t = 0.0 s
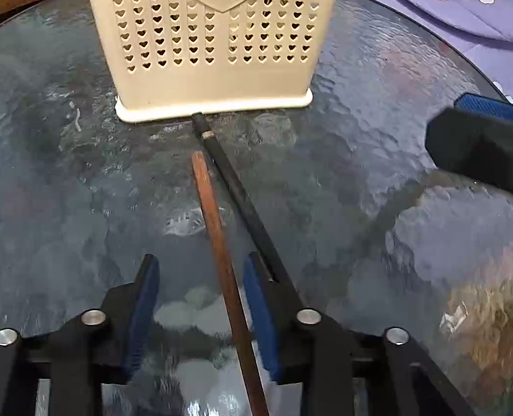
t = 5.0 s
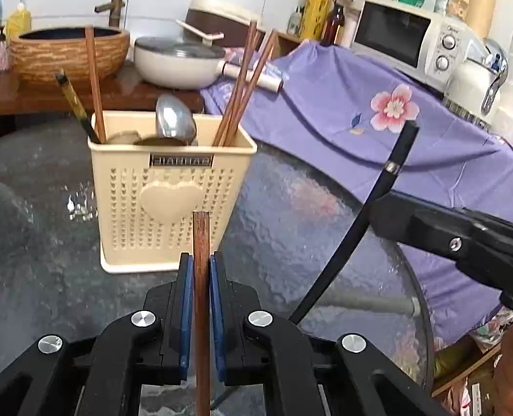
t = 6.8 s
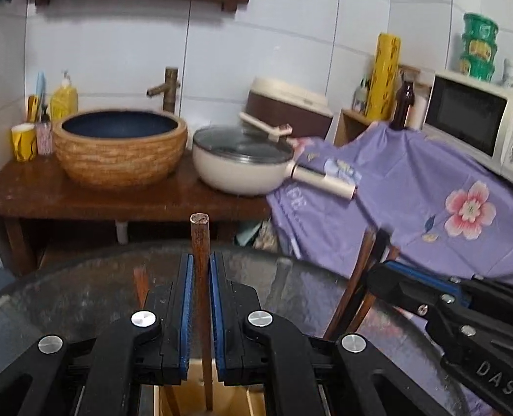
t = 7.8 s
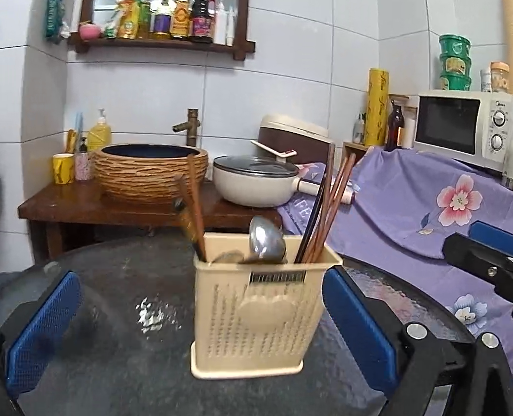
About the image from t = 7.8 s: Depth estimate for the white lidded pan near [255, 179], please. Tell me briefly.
Approximately 861 mm.
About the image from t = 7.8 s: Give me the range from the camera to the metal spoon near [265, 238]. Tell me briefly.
Roughly 321 mm from the viewpoint.
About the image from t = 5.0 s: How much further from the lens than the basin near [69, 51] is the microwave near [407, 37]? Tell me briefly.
by 242 mm
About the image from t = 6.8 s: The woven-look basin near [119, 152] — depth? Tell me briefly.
613 mm, roughly.
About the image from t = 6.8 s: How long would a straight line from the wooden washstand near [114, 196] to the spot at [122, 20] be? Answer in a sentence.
They're about 621 mm apart.
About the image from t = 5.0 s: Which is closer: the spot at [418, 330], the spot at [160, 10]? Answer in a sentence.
Pretty sure it's the spot at [418, 330].
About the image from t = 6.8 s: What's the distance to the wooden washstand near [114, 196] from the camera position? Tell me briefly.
Around 677 mm.
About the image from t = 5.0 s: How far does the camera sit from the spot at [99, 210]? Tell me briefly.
Approximately 238 mm.
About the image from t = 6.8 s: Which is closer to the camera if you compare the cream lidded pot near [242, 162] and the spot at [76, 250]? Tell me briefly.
the cream lidded pot near [242, 162]
